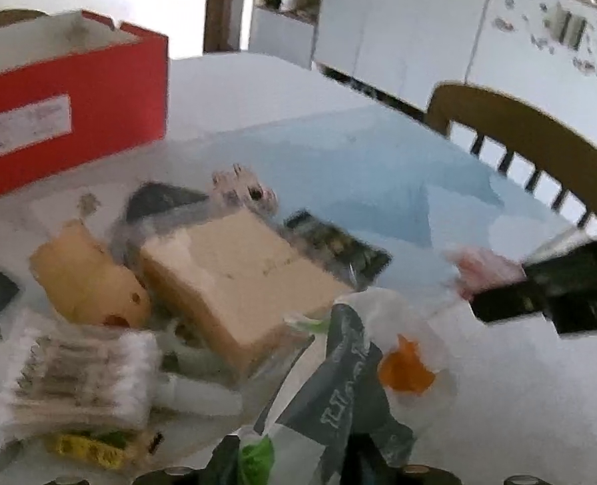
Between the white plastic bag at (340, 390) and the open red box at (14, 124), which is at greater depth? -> the open red box
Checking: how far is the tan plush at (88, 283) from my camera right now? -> 9.7 in
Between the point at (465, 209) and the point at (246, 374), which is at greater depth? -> the point at (465, 209)
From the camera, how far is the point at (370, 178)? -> 18.1 in
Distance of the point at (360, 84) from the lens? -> 103.9 in
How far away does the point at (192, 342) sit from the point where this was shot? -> 10.0 in
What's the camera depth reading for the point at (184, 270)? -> 10.4 in
